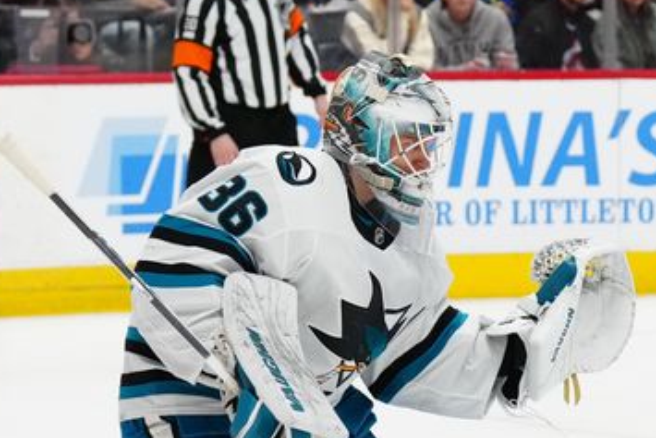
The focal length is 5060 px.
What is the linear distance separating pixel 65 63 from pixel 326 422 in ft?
35.1

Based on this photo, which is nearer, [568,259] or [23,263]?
[568,259]

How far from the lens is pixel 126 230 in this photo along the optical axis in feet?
54.9

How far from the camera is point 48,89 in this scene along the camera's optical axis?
16626 millimetres

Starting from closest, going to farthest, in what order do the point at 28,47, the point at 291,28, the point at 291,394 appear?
the point at 291,394
the point at 291,28
the point at 28,47

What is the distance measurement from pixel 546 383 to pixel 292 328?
797 millimetres

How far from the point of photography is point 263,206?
22.1ft

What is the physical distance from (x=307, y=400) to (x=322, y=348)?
427mm

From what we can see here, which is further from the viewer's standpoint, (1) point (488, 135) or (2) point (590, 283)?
(1) point (488, 135)

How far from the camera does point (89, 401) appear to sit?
1283cm

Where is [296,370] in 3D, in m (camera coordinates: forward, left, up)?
(6.56, 0.04, -0.20)

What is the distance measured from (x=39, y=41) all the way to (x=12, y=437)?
218 inches

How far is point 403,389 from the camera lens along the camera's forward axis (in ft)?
24.0

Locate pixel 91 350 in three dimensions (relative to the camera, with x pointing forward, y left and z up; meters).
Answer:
(14.97, 0.70, -0.39)

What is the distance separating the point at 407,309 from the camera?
23.2 feet

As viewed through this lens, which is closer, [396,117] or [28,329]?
[396,117]

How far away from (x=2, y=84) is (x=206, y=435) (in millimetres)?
9536

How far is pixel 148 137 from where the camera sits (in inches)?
661

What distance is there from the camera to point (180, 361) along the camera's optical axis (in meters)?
6.78

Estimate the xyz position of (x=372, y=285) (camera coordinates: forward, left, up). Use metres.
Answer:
(6.93, -0.06, -0.09)

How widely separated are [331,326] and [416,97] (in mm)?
333

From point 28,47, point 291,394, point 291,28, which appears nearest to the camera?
point 291,394

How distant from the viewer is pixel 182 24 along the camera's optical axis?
14297 millimetres
